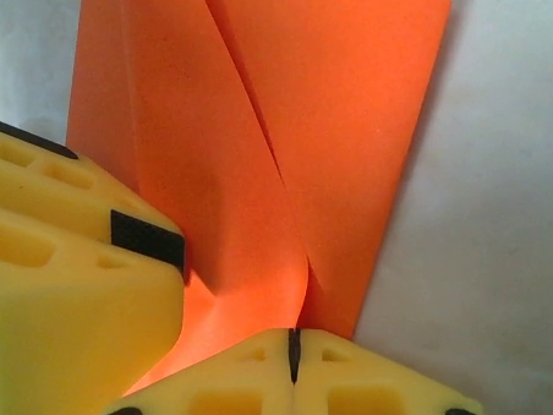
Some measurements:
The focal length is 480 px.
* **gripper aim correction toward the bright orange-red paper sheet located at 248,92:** 0.4 in to the left, then 1.8 in up.
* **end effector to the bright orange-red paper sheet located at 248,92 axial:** 0.9 in.
